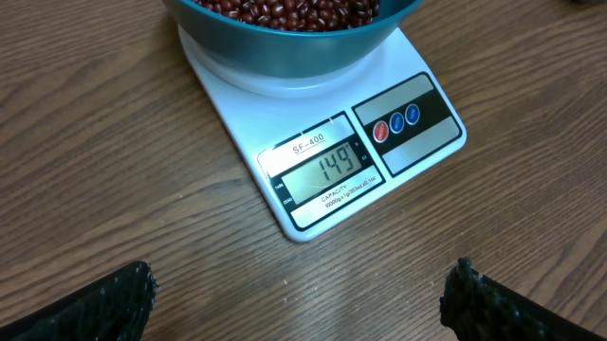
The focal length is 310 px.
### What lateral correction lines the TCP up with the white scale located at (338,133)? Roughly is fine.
Measured left/right from the fingertips, the white scale located at (338,133) sits 2 cm to the right.

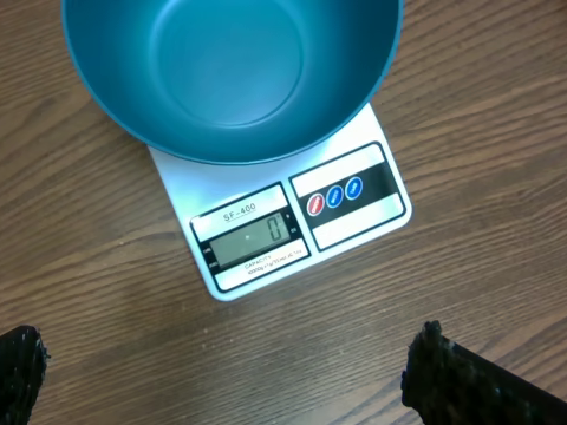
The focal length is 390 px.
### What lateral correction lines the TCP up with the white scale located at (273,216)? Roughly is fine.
Measured left/right from the fingertips, the white scale located at (273,216) sits 3 cm to the right.

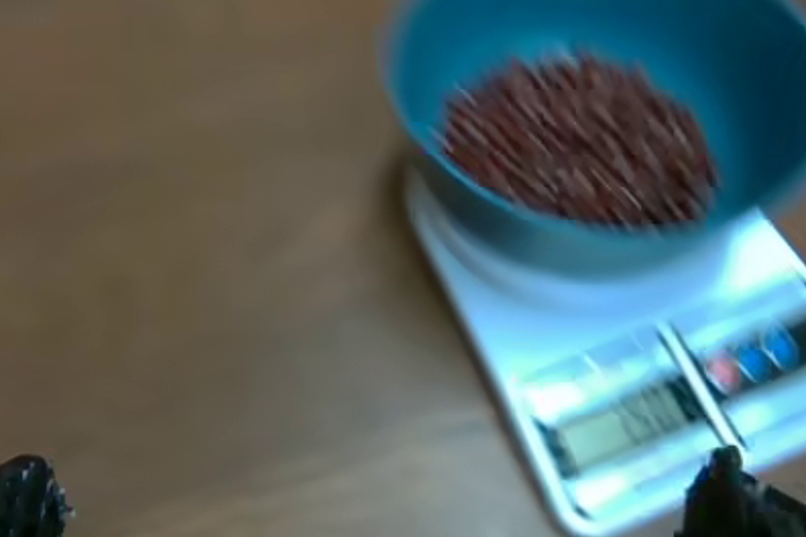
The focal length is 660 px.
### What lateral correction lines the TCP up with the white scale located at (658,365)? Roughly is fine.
Measured left/right from the fingertips, the white scale located at (658,365) sits 12 cm to the right.

